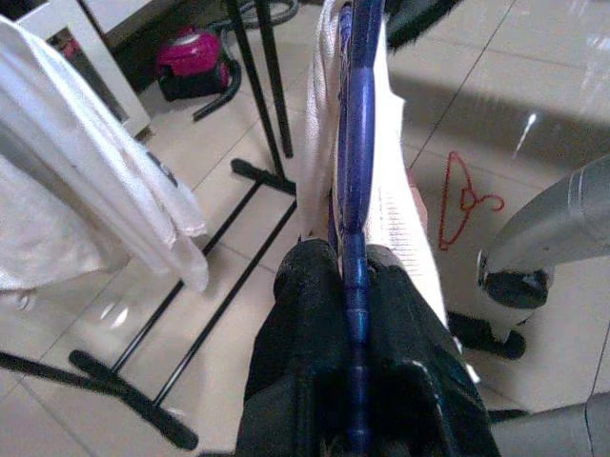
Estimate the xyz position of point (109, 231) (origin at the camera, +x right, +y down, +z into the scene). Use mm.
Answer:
(-273, 2, 526)

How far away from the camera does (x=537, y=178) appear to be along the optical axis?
3.480ft

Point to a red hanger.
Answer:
(462, 200)

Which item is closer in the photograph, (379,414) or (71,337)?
(379,414)

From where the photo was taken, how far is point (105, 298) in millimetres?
1033

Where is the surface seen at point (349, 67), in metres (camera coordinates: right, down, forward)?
(0.008, -0.031, 0.073)

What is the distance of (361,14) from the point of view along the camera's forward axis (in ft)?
0.231

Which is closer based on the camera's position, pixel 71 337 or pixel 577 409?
pixel 577 409

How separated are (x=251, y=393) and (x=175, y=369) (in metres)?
0.943

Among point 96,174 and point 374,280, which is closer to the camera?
point 374,280

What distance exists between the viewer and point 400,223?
10.8 cm

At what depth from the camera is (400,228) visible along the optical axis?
0.107 meters

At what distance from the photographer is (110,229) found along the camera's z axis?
20.73 inches

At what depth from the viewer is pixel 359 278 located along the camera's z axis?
6.9 cm

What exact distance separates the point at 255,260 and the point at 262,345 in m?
0.968

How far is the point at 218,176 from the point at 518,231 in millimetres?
907

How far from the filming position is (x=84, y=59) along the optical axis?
1036mm

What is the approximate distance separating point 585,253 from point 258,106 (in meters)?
0.689
